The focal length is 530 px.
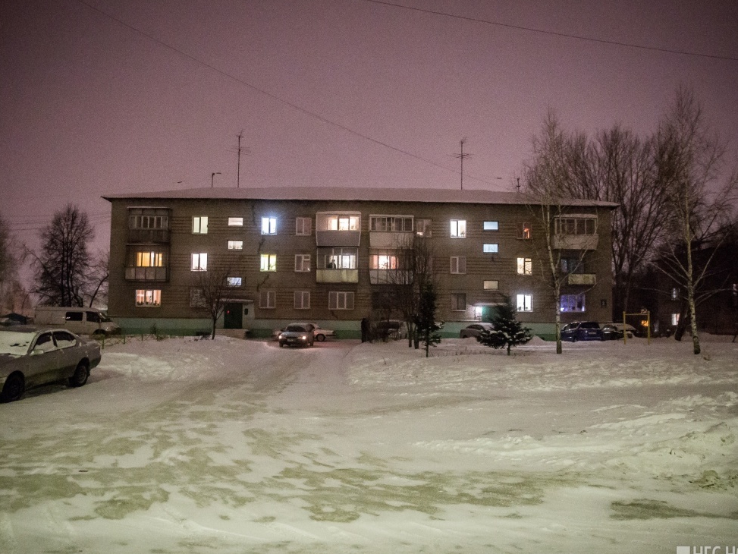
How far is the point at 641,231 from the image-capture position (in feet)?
139

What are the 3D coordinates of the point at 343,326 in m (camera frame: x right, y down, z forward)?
(-2.12, 4.06, 42.90)

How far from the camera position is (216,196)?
43.6 metres

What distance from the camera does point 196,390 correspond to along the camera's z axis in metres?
14.3

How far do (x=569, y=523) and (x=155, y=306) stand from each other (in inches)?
1649

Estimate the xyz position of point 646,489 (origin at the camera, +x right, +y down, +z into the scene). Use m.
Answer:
(3.30, 2.53, 6.32)

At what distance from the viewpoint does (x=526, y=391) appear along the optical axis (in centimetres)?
1403

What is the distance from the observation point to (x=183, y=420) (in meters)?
10.1

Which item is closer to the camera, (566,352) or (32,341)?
(32,341)

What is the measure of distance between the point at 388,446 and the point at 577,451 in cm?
286

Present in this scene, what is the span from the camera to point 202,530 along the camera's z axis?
478 cm

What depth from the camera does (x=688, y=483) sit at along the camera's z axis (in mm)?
6480

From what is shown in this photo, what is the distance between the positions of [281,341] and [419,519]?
27.5 meters

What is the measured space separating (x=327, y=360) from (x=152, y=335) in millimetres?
15629

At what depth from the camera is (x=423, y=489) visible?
20.6ft

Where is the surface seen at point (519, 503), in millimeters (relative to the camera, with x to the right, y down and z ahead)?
(1643, 2482, 5777)

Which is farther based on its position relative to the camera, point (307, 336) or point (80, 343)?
point (307, 336)

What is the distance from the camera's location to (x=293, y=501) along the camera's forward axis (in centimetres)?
567

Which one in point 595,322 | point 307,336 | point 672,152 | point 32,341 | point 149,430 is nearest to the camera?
point 149,430

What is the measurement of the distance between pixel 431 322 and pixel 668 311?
198 feet

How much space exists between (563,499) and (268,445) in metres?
4.49

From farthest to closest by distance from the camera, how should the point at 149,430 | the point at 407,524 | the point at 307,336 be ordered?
the point at 307,336 > the point at 149,430 > the point at 407,524

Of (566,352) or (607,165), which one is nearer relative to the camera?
(566,352)
